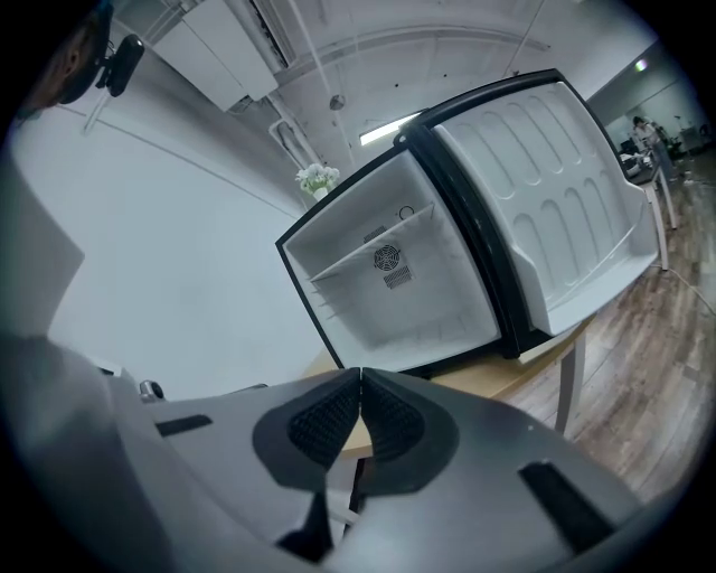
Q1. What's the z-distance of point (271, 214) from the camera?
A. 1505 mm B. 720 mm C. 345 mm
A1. A

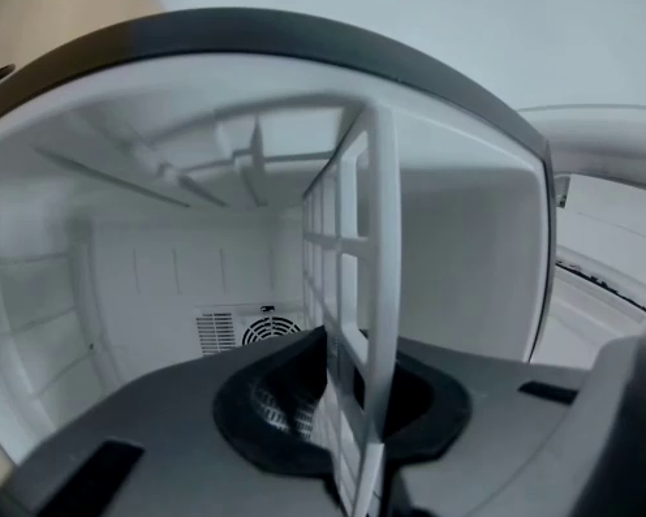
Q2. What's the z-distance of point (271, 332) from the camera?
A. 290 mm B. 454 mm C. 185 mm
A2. A

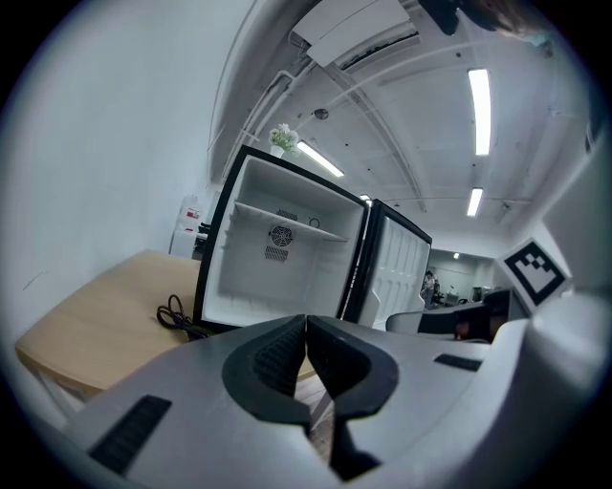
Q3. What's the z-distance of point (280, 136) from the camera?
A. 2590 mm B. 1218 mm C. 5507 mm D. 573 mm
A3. D

